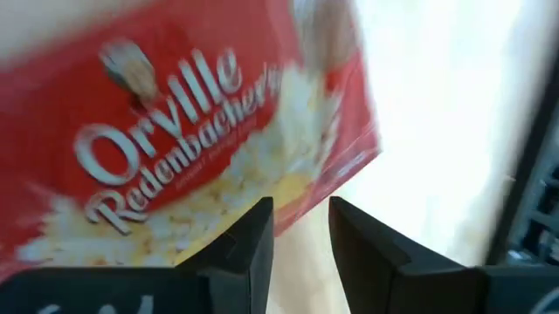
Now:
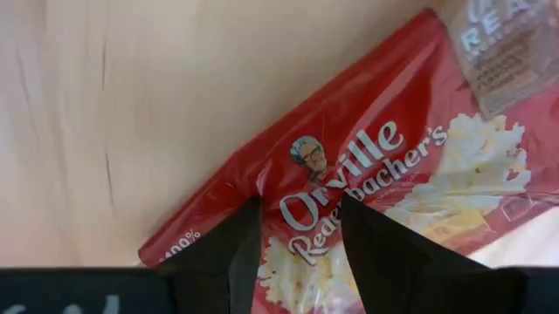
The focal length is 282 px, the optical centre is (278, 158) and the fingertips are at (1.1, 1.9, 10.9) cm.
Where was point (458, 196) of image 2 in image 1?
[286, 159]
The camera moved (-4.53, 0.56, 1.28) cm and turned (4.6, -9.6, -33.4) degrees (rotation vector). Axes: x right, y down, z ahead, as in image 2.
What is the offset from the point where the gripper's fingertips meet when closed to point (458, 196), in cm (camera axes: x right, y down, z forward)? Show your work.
Same point in image 1: (286, 159)
Lens distortion: small
Corrected for the turn = (286, 159) rotated by (-4.6, 9.6, 33.4) degrees = (323, 199)
Disparity in x = 323 - 458 = -135 px
Pixels from centre = 323 - 278 = 45 px
Depth = (focal length · move right - pixels from centre · move ahead) / disparity = (282 · (-4.53) - 45 · 1.28) / (-135) = (-1277.46 - 57.6) / (-135) = -1335.06 / (-135) = 9.9 cm
Right of the camera = (x - centre x) · depth / focal length = (458 - 278) · 9.9 / 282 = 6.3 cm
Down from the camera = (y - centre y) · depth / focal length = (196 - 158) · 9.9 / 282 = 1.3 cm
From the fingertips = (right, down, depth) - fingertips = (6.3, 1.3, 9.9) - (1.1, 1.9, 10.9) = (5.2, -0.6, -1.0) cm
Would the fingertips close on that exact spot? no
